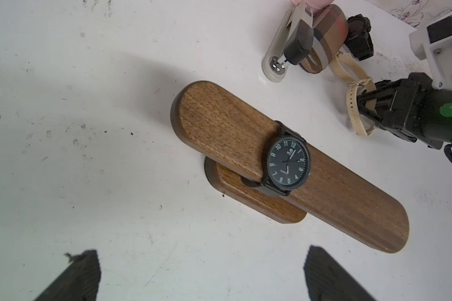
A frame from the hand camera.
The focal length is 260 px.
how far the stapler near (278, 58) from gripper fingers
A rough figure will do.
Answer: 31 cm
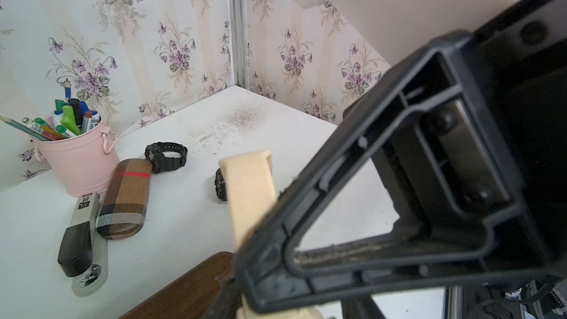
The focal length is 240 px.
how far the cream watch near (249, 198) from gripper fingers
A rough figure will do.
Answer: 5 cm
